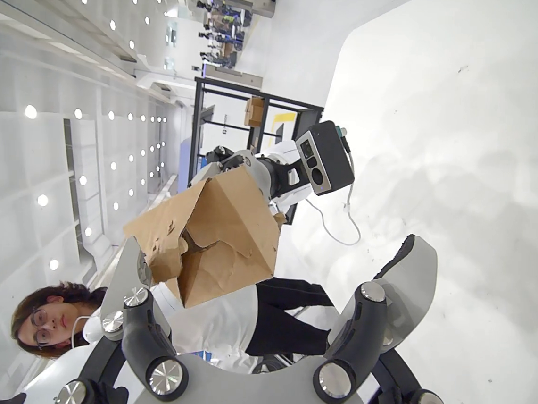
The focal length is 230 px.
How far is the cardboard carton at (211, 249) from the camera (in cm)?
16.3
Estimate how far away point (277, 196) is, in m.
0.33
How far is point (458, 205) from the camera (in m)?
0.28
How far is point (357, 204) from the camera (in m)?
0.48
